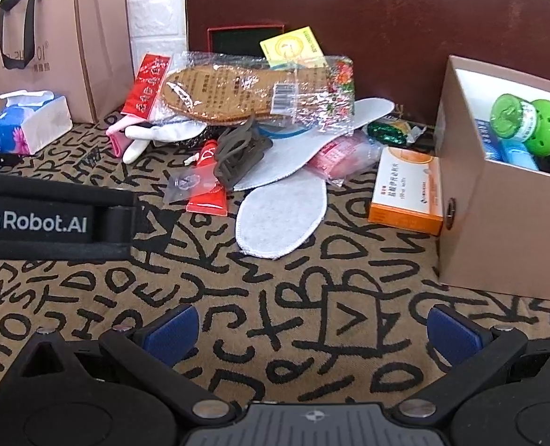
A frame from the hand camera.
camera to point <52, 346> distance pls 7.3 cm
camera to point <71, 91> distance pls 45.7 cm
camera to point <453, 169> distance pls 26.7 cm
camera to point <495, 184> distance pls 18.2 cm
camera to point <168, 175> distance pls 36.7 cm
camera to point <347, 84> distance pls 35.7 cm
